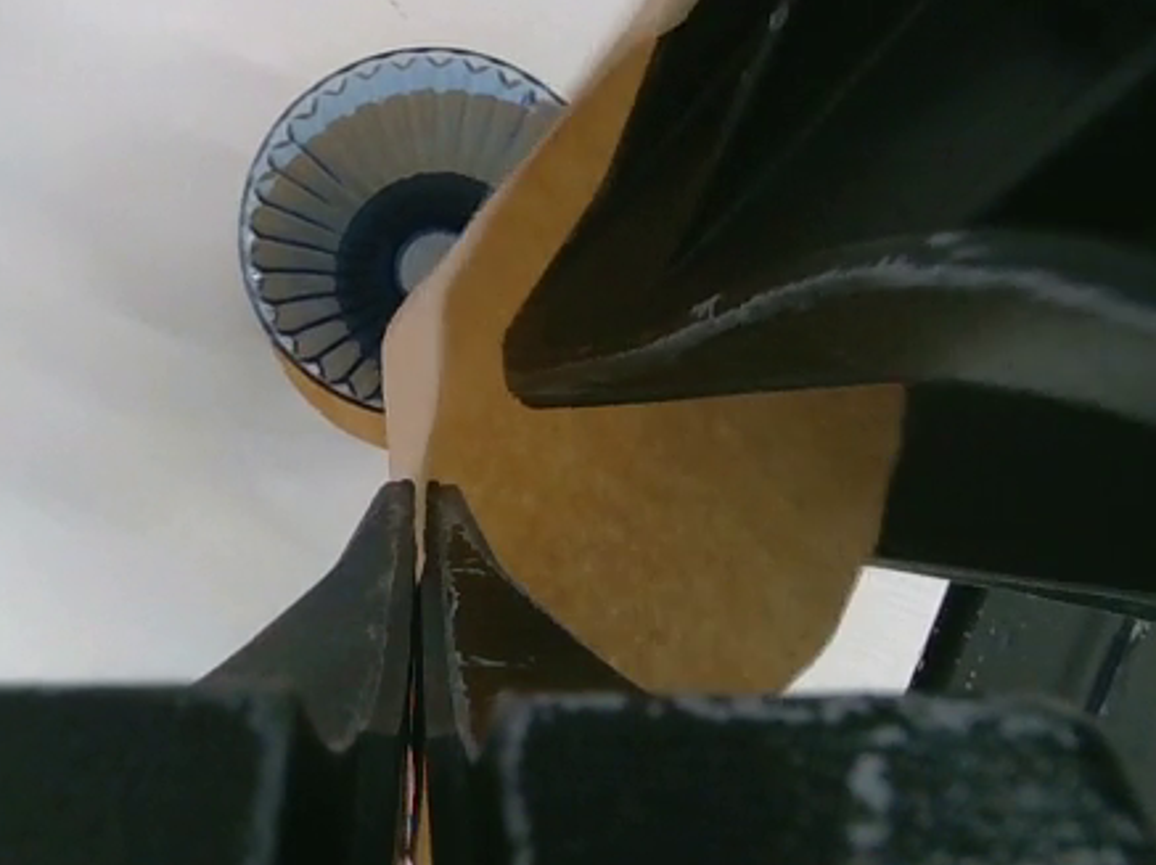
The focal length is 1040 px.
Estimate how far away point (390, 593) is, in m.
0.101
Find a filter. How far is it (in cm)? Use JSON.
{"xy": [379, 165], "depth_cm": 30.2}
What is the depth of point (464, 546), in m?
0.115
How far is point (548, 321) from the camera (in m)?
0.129
